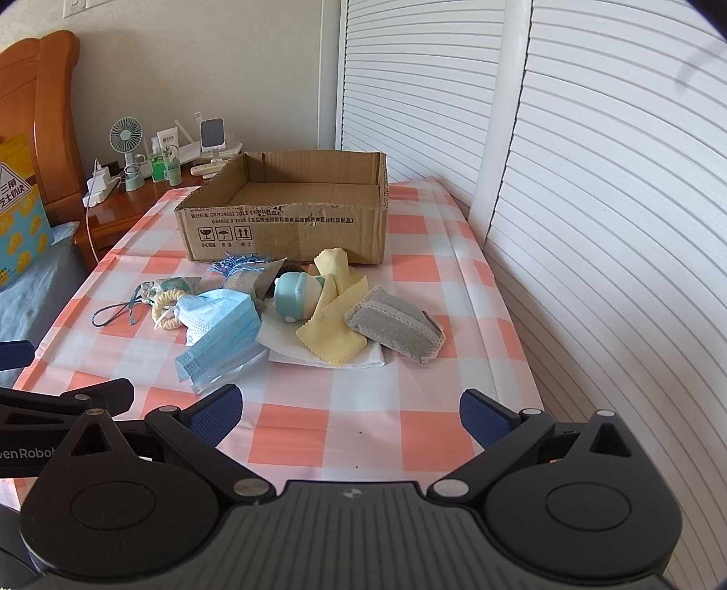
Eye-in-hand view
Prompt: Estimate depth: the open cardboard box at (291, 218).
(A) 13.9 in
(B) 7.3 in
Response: (A) 13.9 in

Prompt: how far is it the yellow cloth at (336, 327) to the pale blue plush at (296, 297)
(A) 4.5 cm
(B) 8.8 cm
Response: (A) 4.5 cm

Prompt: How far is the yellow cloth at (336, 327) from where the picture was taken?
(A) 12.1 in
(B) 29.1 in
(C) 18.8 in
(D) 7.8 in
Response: (A) 12.1 in

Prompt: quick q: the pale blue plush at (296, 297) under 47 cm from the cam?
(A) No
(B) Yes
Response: (B) Yes

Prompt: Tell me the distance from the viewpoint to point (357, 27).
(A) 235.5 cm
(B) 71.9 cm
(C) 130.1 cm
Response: (B) 71.9 cm

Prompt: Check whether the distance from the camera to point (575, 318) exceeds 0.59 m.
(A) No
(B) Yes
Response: (A) No

